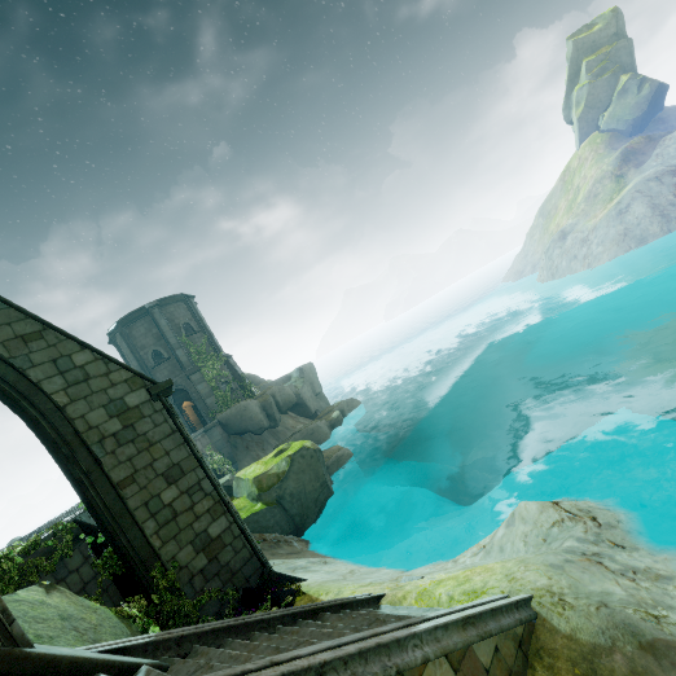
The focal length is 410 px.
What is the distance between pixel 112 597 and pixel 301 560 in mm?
5285

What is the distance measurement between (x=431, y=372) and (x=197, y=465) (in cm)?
6331

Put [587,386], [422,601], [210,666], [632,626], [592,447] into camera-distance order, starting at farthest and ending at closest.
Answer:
[587,386] > [592,447] > [422,601] > [632,626] > [210,666]

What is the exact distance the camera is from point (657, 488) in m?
8.19

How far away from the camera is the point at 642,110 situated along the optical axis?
51.9 metres

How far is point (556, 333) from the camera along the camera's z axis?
3414 centimetres

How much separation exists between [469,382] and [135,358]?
1275 inches

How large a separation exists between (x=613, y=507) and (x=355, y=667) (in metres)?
7.28

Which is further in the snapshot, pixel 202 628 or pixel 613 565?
pixel 613 565

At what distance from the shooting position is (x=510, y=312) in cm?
5858

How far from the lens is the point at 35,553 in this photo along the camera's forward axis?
24.7 ft

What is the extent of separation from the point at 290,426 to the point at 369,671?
1129 inches

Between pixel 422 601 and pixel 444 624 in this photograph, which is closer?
pixel 444 624

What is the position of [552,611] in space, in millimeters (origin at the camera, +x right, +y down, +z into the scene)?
(2668, 3418, 4860)

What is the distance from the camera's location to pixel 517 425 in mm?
33842

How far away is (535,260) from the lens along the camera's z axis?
60892mm

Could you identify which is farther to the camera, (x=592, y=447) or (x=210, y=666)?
(x=592, y=447)

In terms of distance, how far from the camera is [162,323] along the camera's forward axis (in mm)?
30508

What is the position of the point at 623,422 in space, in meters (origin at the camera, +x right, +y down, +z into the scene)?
(8.04, 2.42, 11.35)

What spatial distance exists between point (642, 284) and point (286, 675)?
119ft

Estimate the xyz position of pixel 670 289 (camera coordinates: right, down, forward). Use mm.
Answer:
(22605, -3190, 28058)

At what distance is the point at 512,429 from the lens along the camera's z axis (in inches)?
1339

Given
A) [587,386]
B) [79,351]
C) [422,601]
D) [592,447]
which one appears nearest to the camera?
[422,601]
